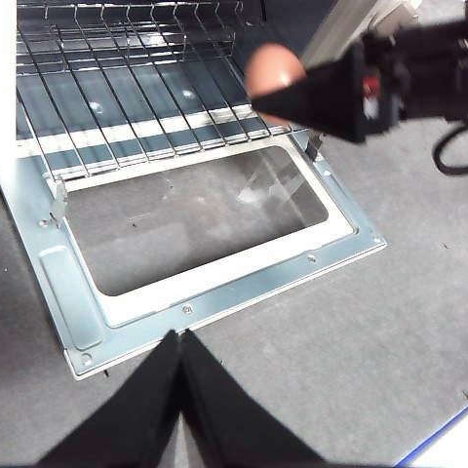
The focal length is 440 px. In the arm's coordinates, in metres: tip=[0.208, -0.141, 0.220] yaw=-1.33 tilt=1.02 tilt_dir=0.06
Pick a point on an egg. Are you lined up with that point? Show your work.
Egg: at (275, 69)
Where the gripper would land if lowered straight down: (94, 463)
Error right in the image: about 0.086 m
Error up in the image: about 0.237 m
Image right, in the arm's axes = (cos(yaw), sin(yaw)) = (cos(-1.33), sin(-1.33)) = (0.238, -0.971)
Image up, in the arm's axes = (-sin(yaw), cos(yaw)) = (0.971, 0.238)
Move = error right * image right + error up * image up = 0.086 * (0.238, -0.971) + 0.237 * (0.971, 0.238) = (0.251, -0.027) m
Goal = tip + move = (0.208, -0.141) + (0.251, -0.027) = (0.459, -0.168) m
Length of the move = sqrt(0.251^2 + (-0.027)^2) = 0.252 m
Lined up (within 0.02 m)? 0.252 >= 0.02, so no
